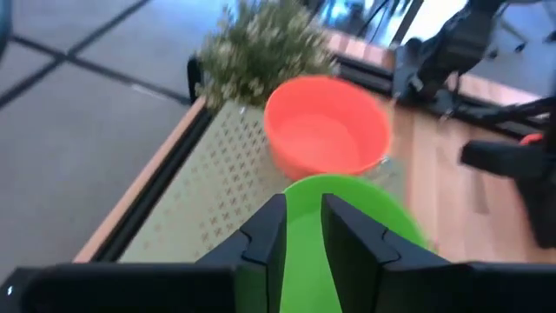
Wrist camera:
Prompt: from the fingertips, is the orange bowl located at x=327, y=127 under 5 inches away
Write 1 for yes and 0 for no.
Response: 0

